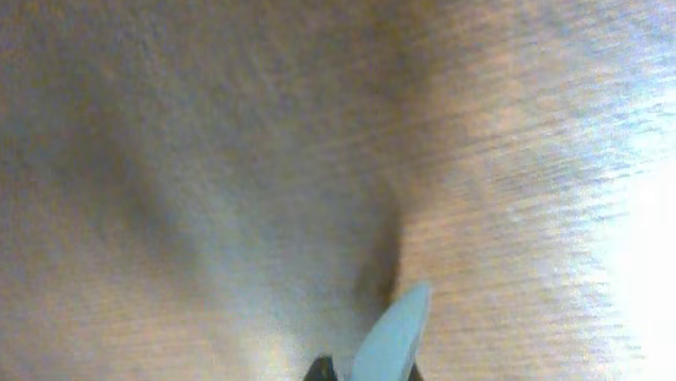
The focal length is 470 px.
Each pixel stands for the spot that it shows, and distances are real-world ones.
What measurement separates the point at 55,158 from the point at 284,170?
5.5 cm

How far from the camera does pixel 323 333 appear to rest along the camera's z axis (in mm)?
112

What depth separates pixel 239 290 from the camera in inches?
4.43

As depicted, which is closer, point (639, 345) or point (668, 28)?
point (668, 28)

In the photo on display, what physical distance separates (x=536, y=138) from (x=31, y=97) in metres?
0.101

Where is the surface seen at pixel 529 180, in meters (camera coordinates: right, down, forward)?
(0.033, -0.002, 0.080)

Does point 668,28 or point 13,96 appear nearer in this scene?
point 668,28

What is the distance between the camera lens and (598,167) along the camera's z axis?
76 mm

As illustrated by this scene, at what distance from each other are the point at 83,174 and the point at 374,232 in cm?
6.8

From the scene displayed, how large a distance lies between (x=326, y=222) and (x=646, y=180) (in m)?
0.057

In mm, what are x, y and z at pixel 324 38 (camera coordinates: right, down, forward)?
(-2, -25, 79)

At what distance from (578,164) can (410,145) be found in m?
0.028

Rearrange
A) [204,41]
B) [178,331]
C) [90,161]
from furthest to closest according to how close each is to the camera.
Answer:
[178,331] > [90,161] > [204,41]

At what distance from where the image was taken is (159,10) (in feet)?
0.275

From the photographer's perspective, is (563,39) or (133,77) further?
(133,77)

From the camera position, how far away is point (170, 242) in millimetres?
111

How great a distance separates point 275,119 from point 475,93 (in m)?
0.036

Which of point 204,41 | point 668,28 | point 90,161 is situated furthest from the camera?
point 90,161

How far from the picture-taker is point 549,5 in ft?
0.222

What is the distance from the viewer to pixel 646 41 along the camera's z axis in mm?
66

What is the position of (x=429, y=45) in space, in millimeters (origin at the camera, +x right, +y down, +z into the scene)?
(15, -23, 75)

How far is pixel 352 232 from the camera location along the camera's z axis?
3.77 inches

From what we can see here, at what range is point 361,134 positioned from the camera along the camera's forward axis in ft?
0.279
